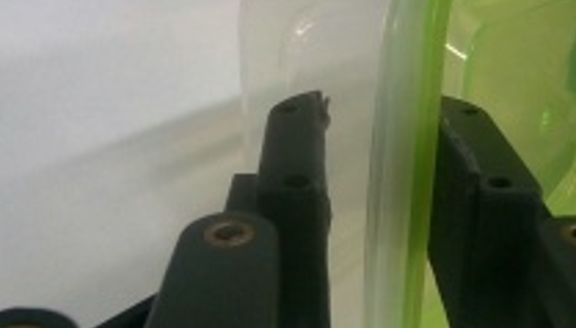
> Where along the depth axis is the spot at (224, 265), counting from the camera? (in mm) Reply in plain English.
The spot at (224, 265) is at a depth of 71 millimeters.
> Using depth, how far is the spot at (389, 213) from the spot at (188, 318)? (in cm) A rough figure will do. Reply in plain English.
A string stretched from the spot at (389, 213) to the spot at (188, 318) would measure 4 centimeters.
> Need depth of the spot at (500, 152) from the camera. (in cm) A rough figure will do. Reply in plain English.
The depth of the spot at (500, 152) is 9 centimeters.
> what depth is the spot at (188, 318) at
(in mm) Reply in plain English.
The spot at (188, 318) has a depth from the camera of 62 millimeters.
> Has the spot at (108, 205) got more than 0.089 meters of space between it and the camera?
Yes
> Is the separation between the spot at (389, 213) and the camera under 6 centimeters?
No
